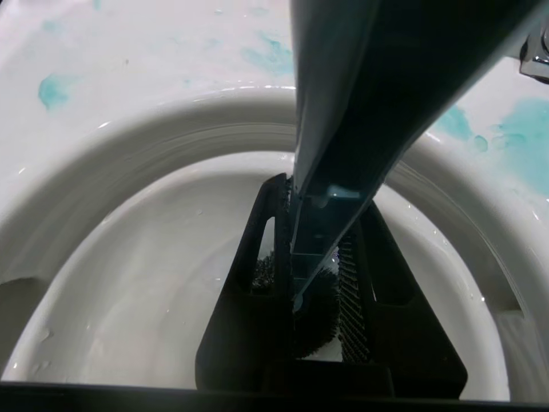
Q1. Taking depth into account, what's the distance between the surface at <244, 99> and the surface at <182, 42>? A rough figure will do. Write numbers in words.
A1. five centimetres

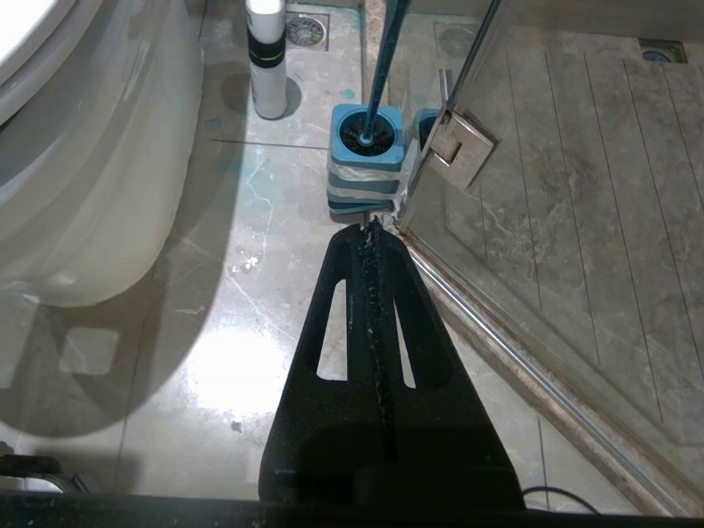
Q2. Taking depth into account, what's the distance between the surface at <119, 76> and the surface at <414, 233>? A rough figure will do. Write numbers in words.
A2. forty-three centimetres

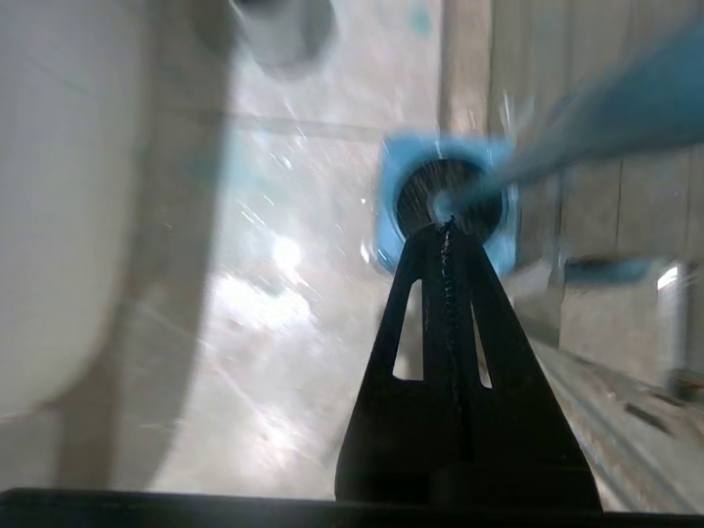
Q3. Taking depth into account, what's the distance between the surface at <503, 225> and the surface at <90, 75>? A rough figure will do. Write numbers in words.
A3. thirty-six centimetres

